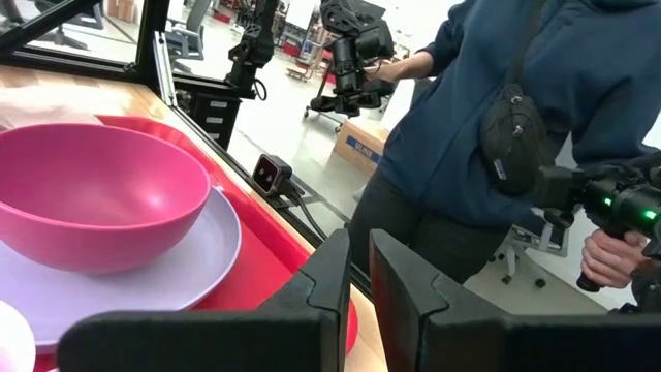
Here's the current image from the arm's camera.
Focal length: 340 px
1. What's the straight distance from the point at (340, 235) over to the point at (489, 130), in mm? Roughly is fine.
507
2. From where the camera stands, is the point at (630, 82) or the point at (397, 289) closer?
point at (397, 289)
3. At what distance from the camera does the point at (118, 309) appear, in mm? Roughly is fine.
247
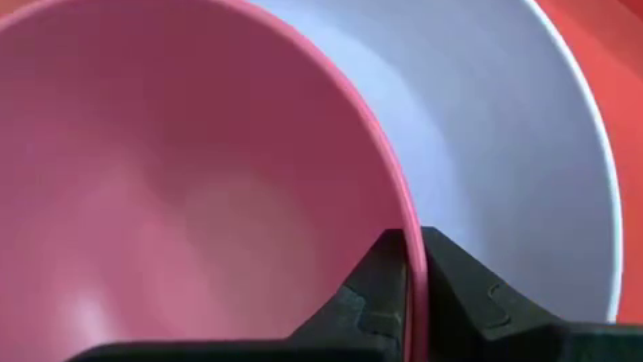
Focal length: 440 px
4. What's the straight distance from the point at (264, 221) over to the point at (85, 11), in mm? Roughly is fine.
75
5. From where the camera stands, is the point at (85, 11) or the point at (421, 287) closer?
point at (421, 287)
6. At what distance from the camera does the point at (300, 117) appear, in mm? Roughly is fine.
118
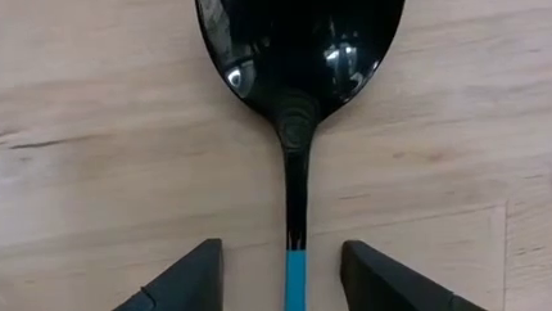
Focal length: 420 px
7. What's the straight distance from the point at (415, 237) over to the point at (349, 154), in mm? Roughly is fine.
26
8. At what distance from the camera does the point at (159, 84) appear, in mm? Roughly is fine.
92
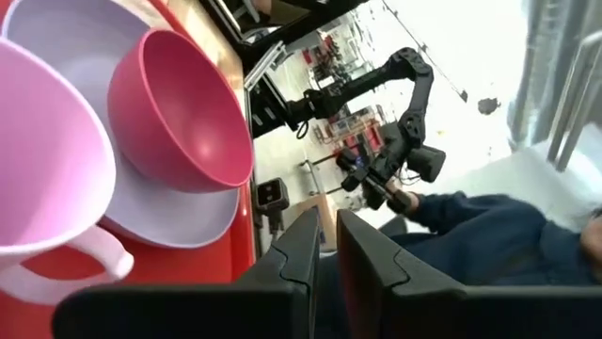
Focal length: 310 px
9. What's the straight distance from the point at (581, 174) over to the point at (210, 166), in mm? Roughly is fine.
3897
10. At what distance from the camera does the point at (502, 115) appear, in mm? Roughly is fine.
3564
